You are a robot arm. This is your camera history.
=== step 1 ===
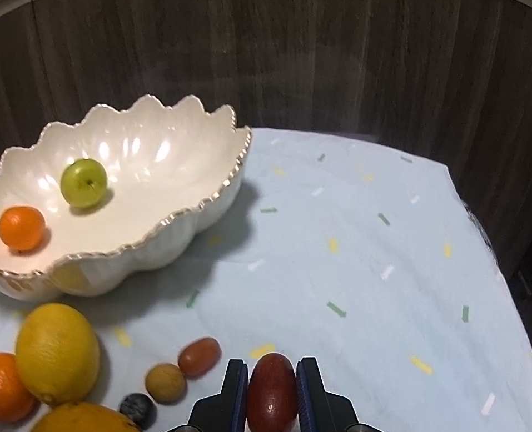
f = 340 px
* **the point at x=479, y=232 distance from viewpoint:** 27 cm.
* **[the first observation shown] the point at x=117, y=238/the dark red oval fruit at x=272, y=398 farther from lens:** The point at x=117, y=238.
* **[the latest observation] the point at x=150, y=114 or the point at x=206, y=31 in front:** The point at x=150, y=114.
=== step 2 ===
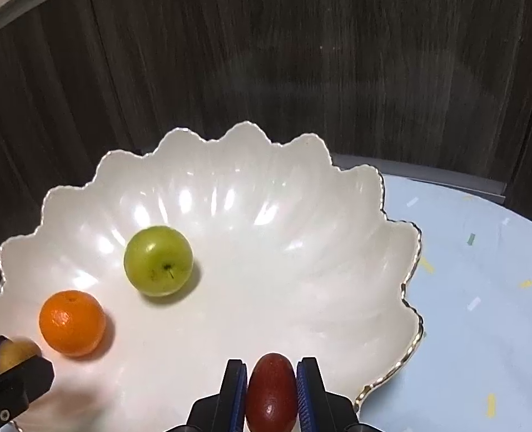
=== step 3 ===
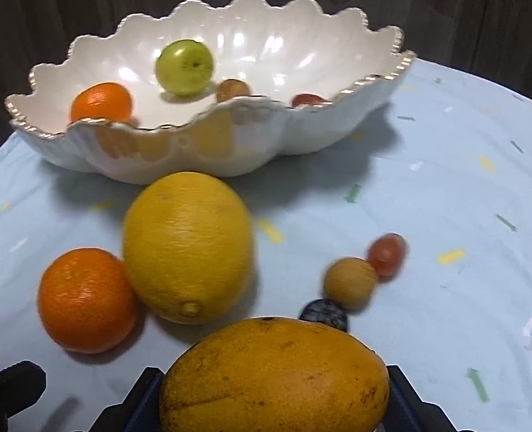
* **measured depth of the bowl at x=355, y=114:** 16 cm.
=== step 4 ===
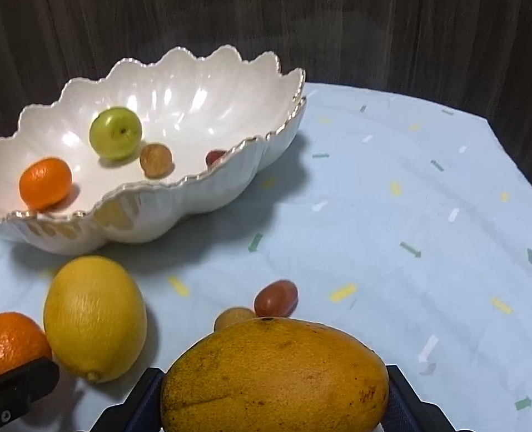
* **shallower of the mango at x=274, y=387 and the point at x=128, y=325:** The mango at x=274, y=387.
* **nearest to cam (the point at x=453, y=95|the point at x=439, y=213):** The point at x=439, y=213.
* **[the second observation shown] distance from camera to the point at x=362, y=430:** 7 cm.
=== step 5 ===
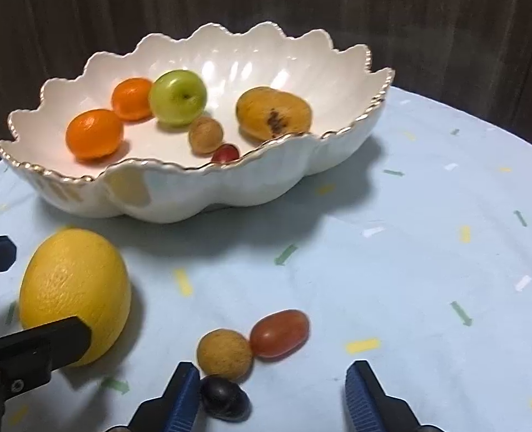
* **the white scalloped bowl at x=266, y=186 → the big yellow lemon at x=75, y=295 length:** 10 cm.
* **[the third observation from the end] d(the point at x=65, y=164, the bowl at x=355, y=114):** 16 cm.
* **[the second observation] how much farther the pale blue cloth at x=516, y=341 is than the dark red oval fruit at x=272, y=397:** 9 cm.
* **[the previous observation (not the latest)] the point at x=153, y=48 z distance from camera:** 50 cm.
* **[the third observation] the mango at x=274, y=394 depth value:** 8 cm.
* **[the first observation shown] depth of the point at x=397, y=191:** 33 cm.
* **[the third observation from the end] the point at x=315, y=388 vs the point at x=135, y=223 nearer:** The point at x=315, y=388.
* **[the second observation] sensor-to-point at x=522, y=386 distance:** 15 cm.
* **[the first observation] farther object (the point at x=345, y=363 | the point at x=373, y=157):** The point at x=373, y=157.
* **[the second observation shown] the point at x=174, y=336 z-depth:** 21 cm.
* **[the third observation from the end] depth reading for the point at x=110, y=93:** 21 cm.
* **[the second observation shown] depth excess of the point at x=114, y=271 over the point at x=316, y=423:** 19 cm.
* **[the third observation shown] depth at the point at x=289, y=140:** 16 cm.
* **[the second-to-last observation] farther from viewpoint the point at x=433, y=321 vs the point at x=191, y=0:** The point at x=191, y=0.
